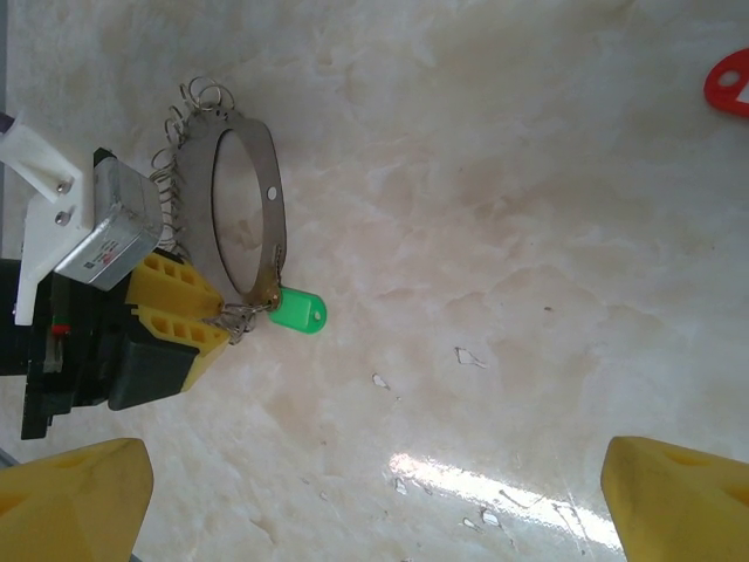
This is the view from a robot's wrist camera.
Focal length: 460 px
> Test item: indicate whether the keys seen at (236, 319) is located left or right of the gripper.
Left.
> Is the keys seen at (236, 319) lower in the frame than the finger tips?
No.
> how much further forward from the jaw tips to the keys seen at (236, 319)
About 20.0 centimeters.
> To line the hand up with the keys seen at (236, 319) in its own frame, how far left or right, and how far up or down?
Left: 9.2 centimeters, then down: 8.2 centimeters.
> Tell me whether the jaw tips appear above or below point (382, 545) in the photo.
Above.
